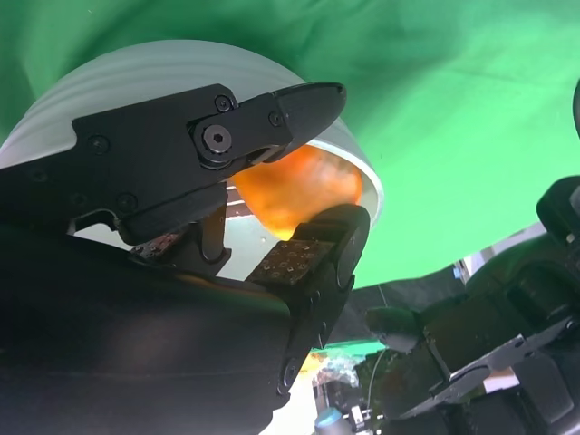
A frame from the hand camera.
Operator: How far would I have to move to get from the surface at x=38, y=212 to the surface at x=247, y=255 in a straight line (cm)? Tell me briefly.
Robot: Best guess: 20.1 centimetres.
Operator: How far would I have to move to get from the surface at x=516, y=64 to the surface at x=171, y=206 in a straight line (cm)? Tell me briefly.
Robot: Best guess: 27.1 centimetres.
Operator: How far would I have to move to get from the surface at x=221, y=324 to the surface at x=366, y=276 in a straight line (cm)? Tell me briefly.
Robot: Best guess: 65.6 centimetres.
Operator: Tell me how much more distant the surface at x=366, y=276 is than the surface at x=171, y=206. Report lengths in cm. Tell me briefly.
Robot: I'd say 62.0 centimetres.
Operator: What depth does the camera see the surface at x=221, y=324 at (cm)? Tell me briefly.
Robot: The camera is 6.7 centimetres from the surface at x=221, y=324.
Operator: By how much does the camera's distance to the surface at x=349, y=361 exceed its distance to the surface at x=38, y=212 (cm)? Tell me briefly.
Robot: The surface at x=349, y=361 is farther by 95.6 centimetres.
